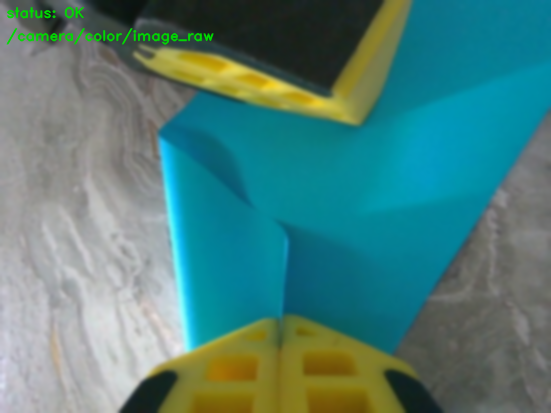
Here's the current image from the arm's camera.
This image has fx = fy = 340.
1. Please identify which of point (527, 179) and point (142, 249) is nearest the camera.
Point (527, 179) is nearer the lens.
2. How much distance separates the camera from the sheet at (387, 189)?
Somewhere near 3.8 inches.
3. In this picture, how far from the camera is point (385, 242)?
Roughly 3.7 inches.
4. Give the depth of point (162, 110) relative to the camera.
Estimated at 5.0 inches.
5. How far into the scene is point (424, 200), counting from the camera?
That's 3.7 inches.
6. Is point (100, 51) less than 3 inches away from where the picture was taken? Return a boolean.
false
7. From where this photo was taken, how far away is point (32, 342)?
It's 4.8 inches away.
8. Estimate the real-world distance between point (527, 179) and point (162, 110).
About 4.7 inches apart.
